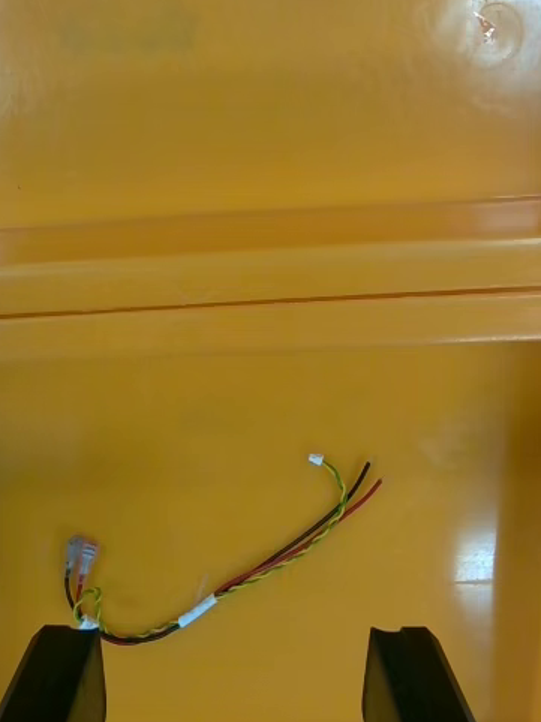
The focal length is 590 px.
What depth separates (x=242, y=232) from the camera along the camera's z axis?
196mm

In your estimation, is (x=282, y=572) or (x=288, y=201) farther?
(x=282, y=572)

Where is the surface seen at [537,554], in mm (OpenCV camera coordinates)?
(123, 90, 280)

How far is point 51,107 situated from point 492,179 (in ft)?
0.54

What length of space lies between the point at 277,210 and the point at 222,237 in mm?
42

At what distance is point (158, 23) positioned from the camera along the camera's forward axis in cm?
20.4

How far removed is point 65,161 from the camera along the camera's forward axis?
219 mm

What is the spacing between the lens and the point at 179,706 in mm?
308

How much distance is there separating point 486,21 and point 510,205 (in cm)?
6.4

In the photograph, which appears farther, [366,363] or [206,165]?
[366,363]

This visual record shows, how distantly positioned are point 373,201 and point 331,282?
0.229 feet

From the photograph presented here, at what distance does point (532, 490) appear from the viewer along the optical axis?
0.27 m

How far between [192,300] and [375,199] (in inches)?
3.65

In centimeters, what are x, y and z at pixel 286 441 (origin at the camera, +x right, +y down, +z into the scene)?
(0.7, 3.5, 25.9)

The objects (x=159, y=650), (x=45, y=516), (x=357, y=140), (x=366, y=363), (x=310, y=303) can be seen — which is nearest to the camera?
(x=310, y=303)

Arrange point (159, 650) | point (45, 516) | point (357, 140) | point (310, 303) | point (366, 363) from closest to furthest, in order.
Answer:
point (310, 303) < point (357, 140) < point (366, 363) < point (45, 516) < point (159, 650)

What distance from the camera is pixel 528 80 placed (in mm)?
213

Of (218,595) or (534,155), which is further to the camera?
(218,595)

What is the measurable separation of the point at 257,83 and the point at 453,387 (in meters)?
0.14

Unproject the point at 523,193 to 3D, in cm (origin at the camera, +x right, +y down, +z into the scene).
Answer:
(9.5, -6.3, 22.6)

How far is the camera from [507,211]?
21.0 centimetres

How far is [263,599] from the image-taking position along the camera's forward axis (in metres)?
0.29

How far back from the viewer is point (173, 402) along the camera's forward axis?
251 millimetres
